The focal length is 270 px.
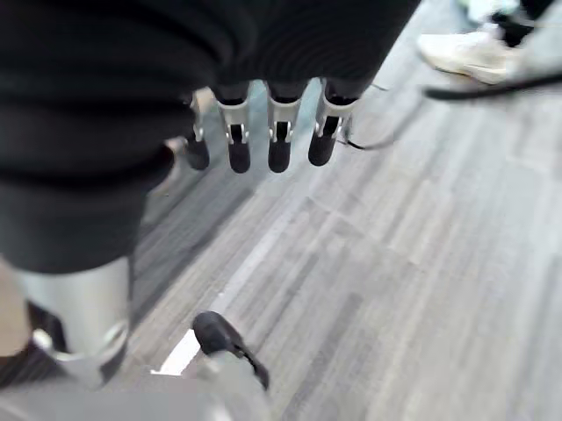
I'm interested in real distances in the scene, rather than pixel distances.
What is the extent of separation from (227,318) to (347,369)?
0.27 meters

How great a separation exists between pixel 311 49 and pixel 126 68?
0.141 ft

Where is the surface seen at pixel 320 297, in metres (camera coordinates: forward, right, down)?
(0.624, 0.105, 0.163)

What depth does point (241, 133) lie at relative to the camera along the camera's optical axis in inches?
6.86

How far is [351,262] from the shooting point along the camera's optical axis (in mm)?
658

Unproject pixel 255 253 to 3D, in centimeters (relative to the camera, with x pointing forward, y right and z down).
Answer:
(66.3, -4.6, 6.7)

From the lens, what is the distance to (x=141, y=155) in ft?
0.20

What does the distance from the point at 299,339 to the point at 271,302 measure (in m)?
0.10

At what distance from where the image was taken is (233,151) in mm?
189

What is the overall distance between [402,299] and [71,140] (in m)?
0.69

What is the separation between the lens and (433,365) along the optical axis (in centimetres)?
57.3

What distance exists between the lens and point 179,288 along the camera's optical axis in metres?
0.63

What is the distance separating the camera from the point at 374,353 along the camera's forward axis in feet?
1.90

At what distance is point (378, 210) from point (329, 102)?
0.64m

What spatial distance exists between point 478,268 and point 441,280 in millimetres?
99

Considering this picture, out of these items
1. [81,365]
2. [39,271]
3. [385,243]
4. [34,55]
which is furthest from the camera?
[385,243]

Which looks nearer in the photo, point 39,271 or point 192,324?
point 39,271

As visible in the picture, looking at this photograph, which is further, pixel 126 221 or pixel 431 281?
pixel 431 281

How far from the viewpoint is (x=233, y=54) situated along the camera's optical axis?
0.06 meters

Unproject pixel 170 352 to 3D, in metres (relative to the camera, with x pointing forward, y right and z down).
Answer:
(0.572, -0.216, 0.262)

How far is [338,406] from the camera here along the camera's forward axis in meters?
0.54

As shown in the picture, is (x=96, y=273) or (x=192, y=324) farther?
(x=192, y=324)

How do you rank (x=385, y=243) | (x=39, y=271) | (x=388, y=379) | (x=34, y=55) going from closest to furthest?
(x=34, y=55) < (x=39, y=271) < (x=388, y=379) < (x=385, y=243)
